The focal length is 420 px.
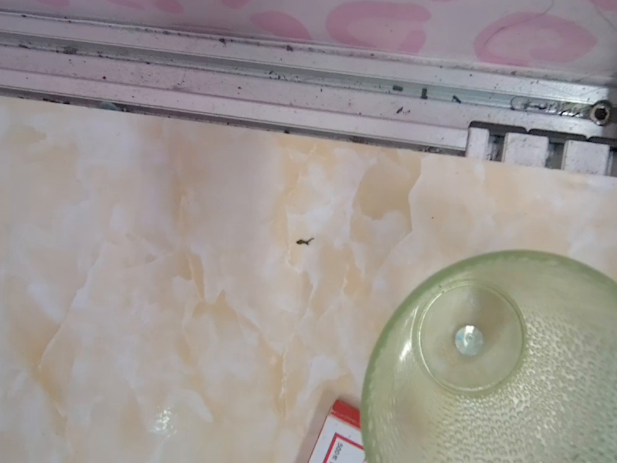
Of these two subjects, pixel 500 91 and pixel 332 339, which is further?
pixel 500 91

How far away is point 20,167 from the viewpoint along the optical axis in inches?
9.83

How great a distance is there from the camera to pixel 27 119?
0.249m

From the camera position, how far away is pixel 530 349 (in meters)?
0.169

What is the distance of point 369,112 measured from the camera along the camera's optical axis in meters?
0.246

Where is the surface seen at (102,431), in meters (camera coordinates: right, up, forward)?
(-0.104, -0.098, 0.234)

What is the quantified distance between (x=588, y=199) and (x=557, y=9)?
0.081 meters

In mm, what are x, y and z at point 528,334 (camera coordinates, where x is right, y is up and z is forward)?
(100, -44, 172)

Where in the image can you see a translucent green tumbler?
(520, 402)

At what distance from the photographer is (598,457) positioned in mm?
104

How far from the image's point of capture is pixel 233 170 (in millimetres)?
219

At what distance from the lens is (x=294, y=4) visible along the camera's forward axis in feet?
0.748

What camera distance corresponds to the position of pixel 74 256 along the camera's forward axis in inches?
9.46

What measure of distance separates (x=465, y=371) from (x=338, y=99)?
0.160m

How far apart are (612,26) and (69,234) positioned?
0.284m

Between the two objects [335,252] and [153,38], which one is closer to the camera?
[335,252]

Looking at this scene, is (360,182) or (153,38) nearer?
(360,182)

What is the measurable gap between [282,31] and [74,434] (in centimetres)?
23.6
